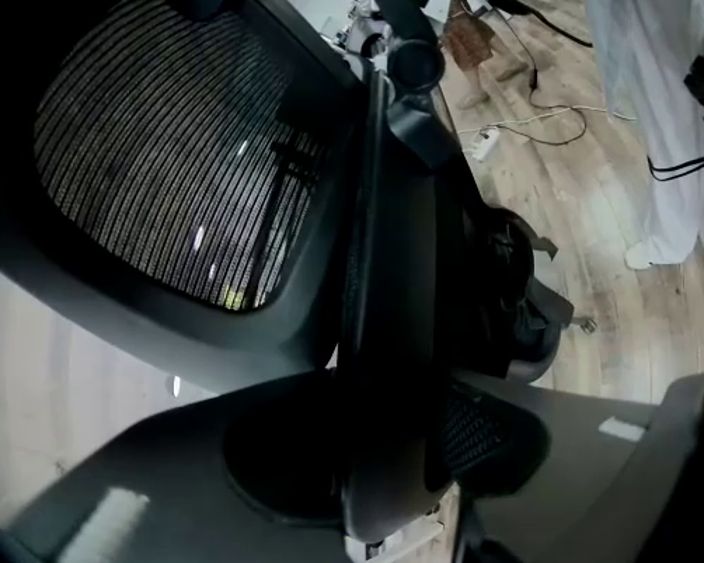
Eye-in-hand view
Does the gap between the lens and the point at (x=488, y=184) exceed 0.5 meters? yes
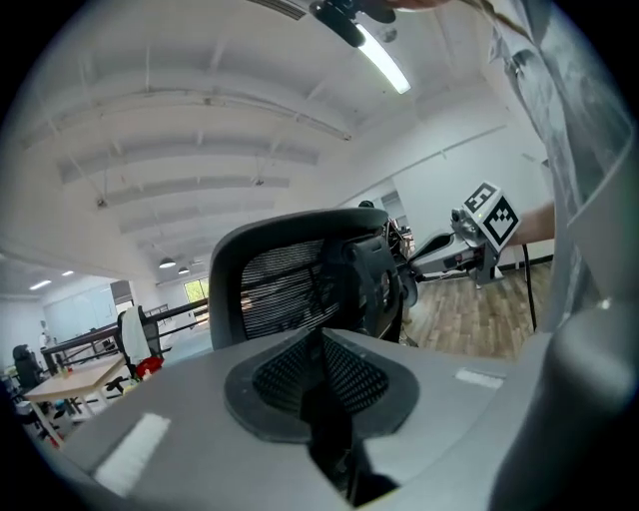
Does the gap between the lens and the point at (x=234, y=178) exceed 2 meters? yes
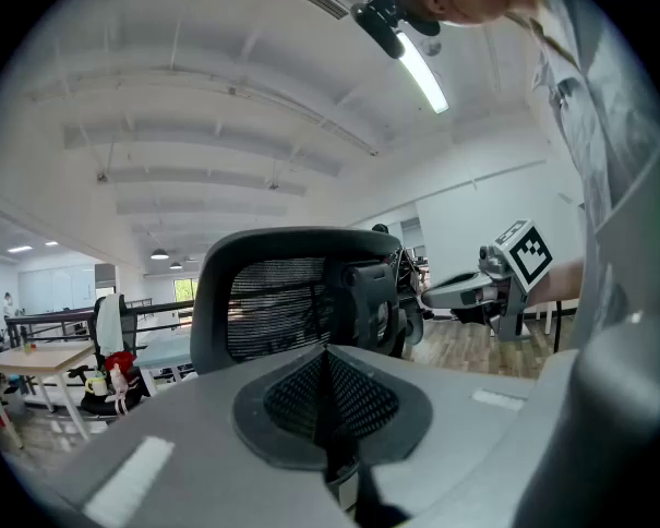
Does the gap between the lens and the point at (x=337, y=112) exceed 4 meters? no
